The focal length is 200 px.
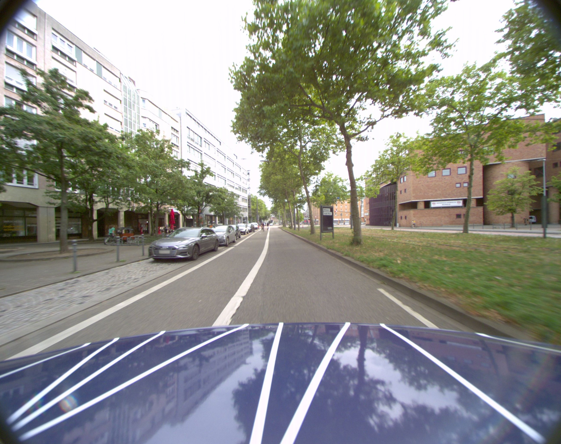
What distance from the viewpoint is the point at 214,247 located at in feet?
37.4

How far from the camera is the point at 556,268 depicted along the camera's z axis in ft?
18.7

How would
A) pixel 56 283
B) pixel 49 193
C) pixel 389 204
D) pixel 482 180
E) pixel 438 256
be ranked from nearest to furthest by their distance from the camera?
pixel 56 283
pixel 438 256
pixel 49 193
pixel 482 180
pixel 389 204

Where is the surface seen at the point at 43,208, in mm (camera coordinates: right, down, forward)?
(-21005, -1421, 17388)

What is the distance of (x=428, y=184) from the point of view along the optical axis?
44.0m

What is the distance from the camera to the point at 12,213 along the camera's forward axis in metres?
20.7

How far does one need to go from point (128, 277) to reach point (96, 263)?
3.61 meters

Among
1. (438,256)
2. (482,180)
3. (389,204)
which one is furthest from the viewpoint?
(389,204)

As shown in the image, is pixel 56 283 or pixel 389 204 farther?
pixel 389 204

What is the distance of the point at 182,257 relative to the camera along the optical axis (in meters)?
8.14

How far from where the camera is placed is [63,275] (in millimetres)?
6610

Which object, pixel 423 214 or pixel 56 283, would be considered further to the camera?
pixel 423 214

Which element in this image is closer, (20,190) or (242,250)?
(242,250)

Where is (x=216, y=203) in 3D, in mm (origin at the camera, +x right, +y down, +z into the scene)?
(-7973, -2606, 24257)

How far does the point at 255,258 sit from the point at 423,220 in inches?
1906

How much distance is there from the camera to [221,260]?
924 cm

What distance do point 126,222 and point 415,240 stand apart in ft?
113

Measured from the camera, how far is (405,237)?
17419 mm

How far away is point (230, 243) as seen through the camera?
1533 centimetres

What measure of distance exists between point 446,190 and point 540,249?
1632 inches

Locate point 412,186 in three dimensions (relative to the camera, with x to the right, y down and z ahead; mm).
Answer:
(30069, -8660, 45387)

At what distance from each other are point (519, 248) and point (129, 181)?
2665 cm

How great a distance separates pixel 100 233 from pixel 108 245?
46.2 ft
